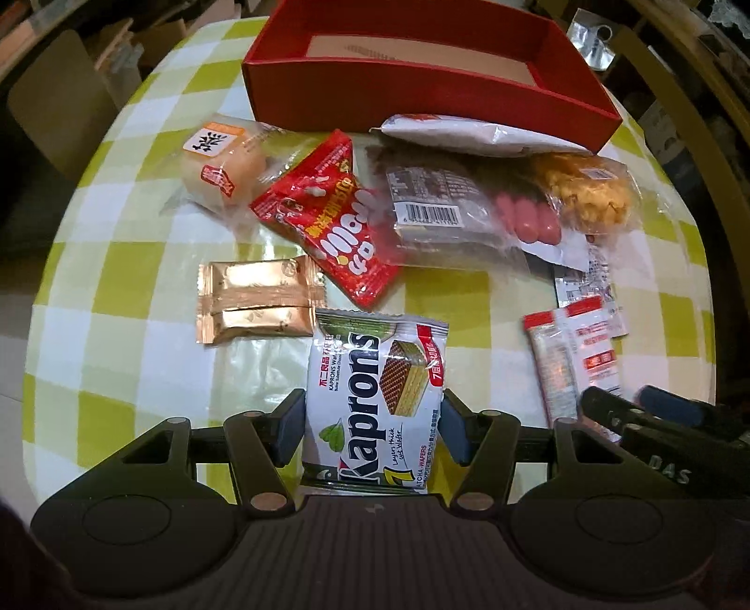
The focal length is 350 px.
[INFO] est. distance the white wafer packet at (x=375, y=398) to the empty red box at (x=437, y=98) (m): 0.203
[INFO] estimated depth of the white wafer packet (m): 0.139
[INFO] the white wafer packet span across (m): 0.055
